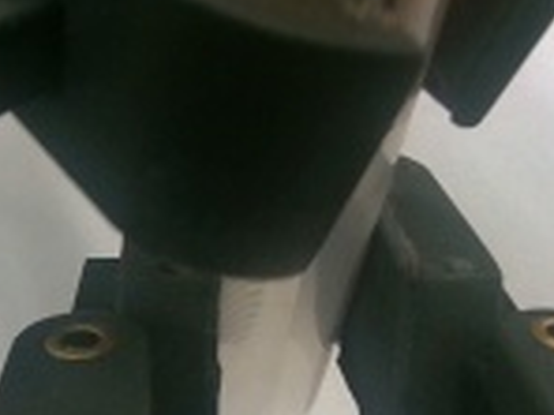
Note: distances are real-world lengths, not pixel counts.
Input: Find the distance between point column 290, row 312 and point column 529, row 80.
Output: roughly 0.203 m
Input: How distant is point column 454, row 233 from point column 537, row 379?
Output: roughly 0.020 m
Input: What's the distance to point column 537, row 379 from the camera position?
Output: roughly 0.070 m
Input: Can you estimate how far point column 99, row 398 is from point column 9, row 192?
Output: roughly 0.212 m
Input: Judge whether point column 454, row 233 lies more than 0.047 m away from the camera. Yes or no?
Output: yes
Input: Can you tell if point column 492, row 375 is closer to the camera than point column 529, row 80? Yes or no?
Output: yes
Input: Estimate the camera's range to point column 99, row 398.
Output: roughly 0.065 m
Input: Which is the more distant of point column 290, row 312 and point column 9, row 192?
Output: point column 9, row 192
